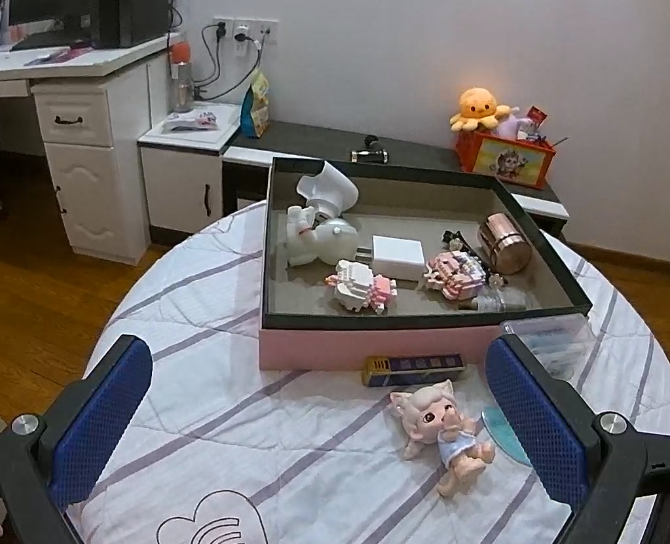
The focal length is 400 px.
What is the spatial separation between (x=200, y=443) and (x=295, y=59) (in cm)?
139.5

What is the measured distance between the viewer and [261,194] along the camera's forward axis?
127.4cm

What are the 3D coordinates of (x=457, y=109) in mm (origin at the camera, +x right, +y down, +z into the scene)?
(470, -600, 1386)

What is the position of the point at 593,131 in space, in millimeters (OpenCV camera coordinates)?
(1090, -546, 1361)

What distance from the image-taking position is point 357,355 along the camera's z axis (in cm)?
29.3

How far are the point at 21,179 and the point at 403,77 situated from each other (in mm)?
1942

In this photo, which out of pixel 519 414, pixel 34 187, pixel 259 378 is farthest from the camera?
pixel 34 187

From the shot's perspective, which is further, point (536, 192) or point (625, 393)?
point (536, 192)

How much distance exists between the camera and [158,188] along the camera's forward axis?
50.30 inches

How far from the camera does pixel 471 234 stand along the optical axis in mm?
462

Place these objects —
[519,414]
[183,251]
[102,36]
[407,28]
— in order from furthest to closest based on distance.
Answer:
[407,28], [102,36], [183,251], [519,414]

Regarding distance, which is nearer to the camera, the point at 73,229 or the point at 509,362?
the point at 509,362

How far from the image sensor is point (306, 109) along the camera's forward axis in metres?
1.440

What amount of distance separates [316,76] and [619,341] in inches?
52.50

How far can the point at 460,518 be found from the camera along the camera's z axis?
218mm

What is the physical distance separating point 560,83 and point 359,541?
5.304 feet

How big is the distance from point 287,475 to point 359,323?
11.2 centimetres

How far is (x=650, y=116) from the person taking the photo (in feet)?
4.161

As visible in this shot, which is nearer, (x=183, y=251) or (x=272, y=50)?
(x=183, y=251)

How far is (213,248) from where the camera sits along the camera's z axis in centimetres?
38.7

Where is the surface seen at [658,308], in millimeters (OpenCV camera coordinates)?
(1599, 239, 1522)

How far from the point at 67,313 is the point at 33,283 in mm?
229

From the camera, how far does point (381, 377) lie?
0.290m
